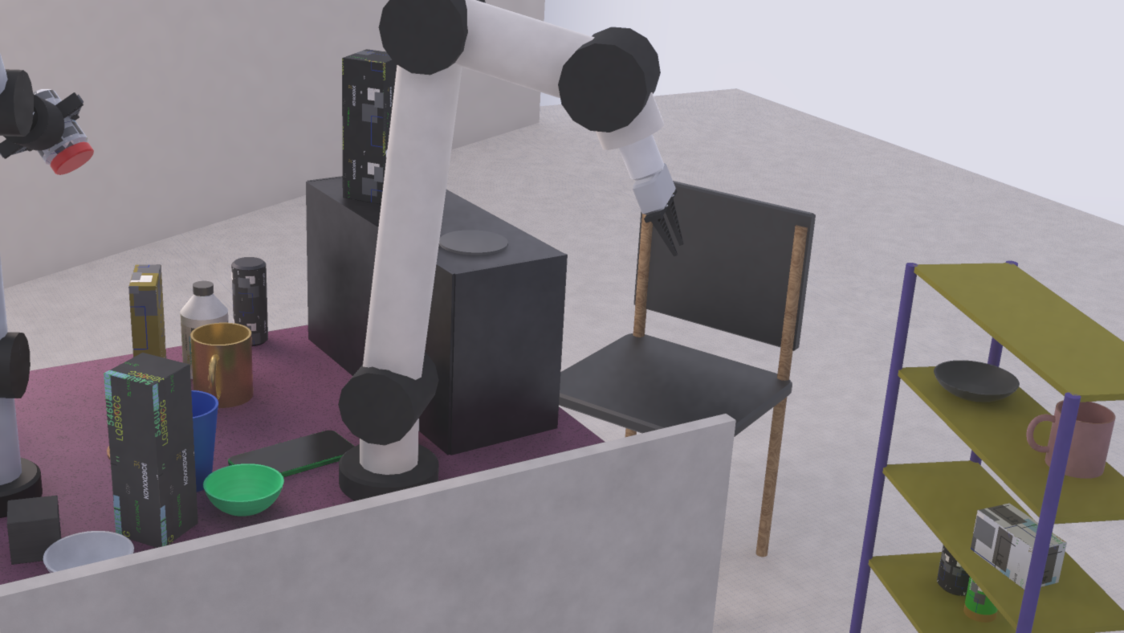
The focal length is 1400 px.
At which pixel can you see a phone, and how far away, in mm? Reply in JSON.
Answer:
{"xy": [298, 453], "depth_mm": 1879}

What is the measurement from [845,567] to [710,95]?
4907mm

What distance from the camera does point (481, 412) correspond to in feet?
6.294

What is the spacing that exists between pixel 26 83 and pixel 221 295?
3011mm

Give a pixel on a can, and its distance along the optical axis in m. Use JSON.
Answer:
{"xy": [250, 296], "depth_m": 2.182}

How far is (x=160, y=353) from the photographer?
204.4cm

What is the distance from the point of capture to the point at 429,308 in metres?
1.726

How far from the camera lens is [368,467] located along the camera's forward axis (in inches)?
70.41

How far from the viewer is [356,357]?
2.113 metres

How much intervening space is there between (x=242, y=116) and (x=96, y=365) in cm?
337.0

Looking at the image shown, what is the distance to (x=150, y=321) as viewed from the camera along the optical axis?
2008 millimetres

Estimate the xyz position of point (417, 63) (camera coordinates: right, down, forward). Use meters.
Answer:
(-0.160, -0.282, 1.562)

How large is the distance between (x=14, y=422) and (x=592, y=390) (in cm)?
153.8

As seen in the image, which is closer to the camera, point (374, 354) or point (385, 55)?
point (374, 354)

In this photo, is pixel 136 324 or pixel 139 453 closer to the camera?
pixel 139 453

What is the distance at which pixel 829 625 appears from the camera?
3079 millimetres

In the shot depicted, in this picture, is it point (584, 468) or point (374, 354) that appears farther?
point (374, 354)

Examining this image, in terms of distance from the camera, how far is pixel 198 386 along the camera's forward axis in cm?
200.8

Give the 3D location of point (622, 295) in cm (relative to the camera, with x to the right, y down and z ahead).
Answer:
(21.1, -7.4, 488.6)
